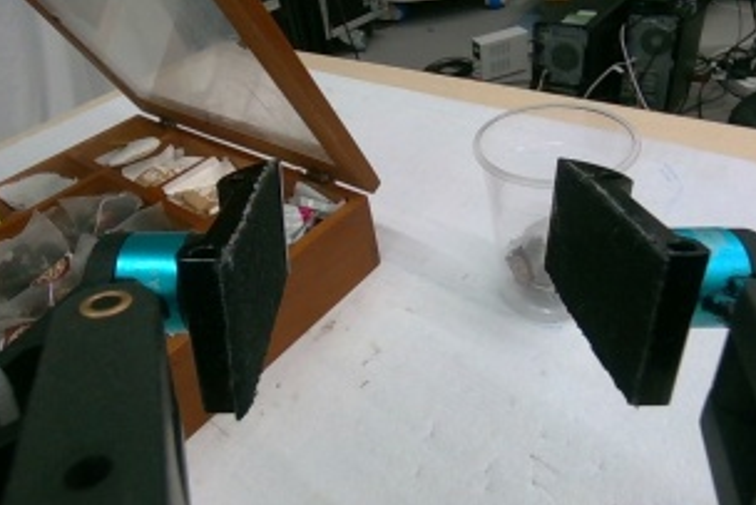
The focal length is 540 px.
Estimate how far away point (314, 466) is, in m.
0.237
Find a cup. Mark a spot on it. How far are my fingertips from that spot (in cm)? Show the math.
Where the fingertips would meet: at (418, 262), depth: about 11.2 cm
Cup: at (538, 135), depth: about 26.5 cm
Forward = object depth - fingertip depth = 26.5 - 11.2 = 15.3 cm
Right of the fingertips: about 7.1 cm
Down from the fingertips: about -5.3 cm
Straight-line distance = sqrt(forward^2 + right^2 + down^2) = sqrt(15.3^2 + 7.1^2 + (-5.3)^2) = 17.7 cm
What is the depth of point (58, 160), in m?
0.409
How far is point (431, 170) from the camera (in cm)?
40.8
